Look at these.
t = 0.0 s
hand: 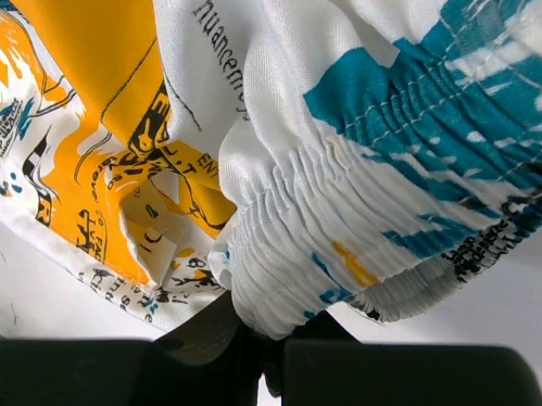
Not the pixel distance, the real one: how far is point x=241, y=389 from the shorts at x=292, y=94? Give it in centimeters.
Approximately 5.8 cm

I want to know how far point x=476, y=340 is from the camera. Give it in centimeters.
Approximately 15.1 cm

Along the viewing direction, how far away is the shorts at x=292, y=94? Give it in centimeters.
Approximately 8.5 cm

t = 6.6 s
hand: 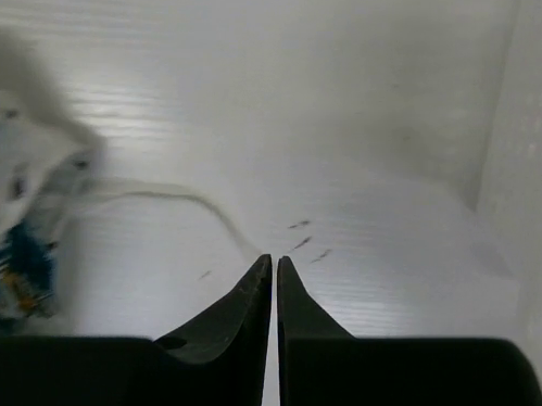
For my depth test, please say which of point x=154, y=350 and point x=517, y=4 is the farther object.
Point x=517, y=4

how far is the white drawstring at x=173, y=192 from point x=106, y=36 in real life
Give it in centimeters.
Approximately 8.1 cm

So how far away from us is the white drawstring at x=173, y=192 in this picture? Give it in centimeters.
Approximately 22.7 cm

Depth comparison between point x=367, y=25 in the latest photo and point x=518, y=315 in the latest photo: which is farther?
Point x=518, y=315 in the latest photo

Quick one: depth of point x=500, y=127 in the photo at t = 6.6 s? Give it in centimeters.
Approximately 23.2 cm

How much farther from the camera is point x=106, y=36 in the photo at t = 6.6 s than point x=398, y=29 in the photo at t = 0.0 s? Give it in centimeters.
12.9 cm

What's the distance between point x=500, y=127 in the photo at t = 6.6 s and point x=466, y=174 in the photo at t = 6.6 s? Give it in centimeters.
Approximately 3.1 cm

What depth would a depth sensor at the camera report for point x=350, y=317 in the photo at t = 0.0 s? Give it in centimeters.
Approximately 18.2 cm

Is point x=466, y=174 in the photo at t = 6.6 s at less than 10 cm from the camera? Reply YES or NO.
NO

